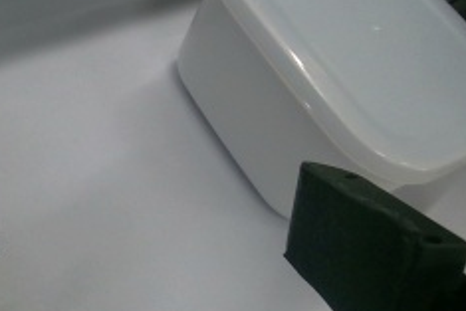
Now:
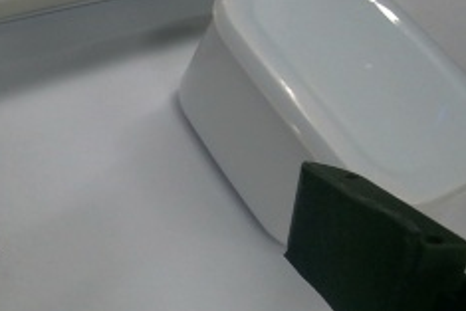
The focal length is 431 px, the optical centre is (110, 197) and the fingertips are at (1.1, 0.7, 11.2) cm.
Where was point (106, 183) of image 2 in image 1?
[101, 161]
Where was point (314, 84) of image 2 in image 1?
[321, 50]
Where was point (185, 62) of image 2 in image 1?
[183, 29]
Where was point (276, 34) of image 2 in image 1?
out of view
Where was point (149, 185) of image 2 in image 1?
[147, 162]
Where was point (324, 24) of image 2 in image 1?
out of view
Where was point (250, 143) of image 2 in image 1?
[255, 117]
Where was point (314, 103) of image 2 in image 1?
[323, 74]
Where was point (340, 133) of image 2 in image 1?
[351, 105]
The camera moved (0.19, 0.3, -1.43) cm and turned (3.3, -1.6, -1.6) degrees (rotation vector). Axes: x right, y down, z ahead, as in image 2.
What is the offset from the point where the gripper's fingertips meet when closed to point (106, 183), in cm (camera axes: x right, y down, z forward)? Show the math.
In image 1: (101, 161)
Lens distortion: small
Corrected for the turn = (101, 161) rotated by (-3.3, 1.6, 1.6) degrees = (114, 186)
Parallax in x = 114 − 106 = 8 px, too small to triangulate
Depth by eye ≈ 19.6 cm
Right of the camera = (x − centre x) × depth / focal length = (106 − 110) × 19.6 / 431 = -0.2 cm
Down from the camera = (y − centre y) × depth / focal length = (183 − 197) × 19.6 / 431 = -0.6 cm
Offset = (right, down, depth) − fingertips = (-0.2, -0.6, 19.6) − (1.1, 0.7, 11.2) = (-1.3, -1.3, 8.4) cm
Between the fingers? no
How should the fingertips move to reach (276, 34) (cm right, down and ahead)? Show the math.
In image 1: out of view, so can't triangulate
Depth by eye ≈ 17.8 cm
Right of the camera = (x − centre x) × depth / focal length = (276 − 110) × 17.8 / 431 = 6.9 cm
Down from the camera = (y − centre y) × depth / focal length = (34 − 197) × 17.8 / 431 = -6.7 cm
Offset = (right, down, depth) − fingertips = (6.9, -6.7, 17.8) − (1.1, 0.7, 11.2) = (5.8, -7.4, 6.6) cm
Between the fingers? no
